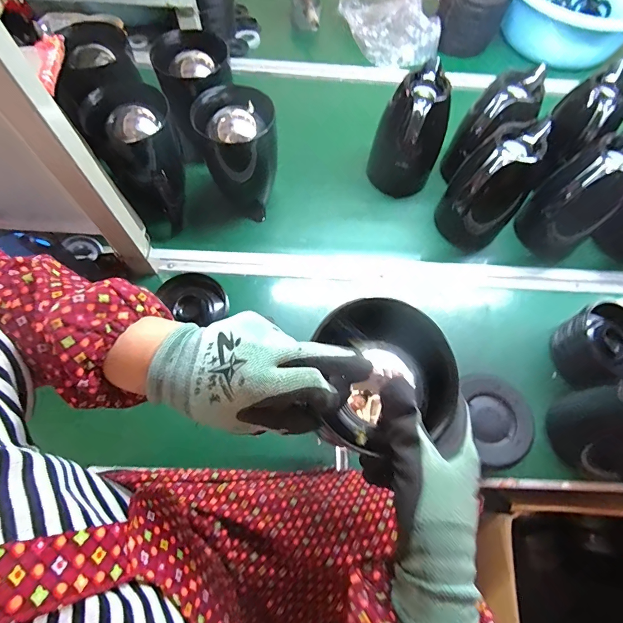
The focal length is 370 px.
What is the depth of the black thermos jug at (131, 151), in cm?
63.4
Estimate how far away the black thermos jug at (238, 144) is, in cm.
65.3
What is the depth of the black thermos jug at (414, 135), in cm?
67.3
